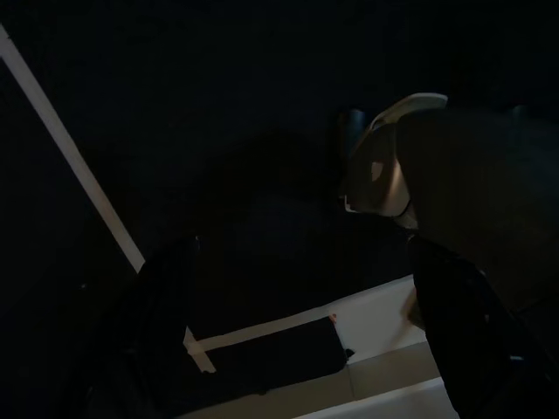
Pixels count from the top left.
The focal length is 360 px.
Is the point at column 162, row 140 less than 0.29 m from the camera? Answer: Nope
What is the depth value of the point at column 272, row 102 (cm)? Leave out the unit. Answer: 59.3
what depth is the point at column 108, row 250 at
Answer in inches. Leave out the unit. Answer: 25.6
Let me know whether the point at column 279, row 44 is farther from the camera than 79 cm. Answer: Nope
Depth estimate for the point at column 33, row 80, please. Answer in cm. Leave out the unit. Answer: 57.2
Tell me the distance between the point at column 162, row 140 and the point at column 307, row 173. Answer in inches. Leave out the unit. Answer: 10.0
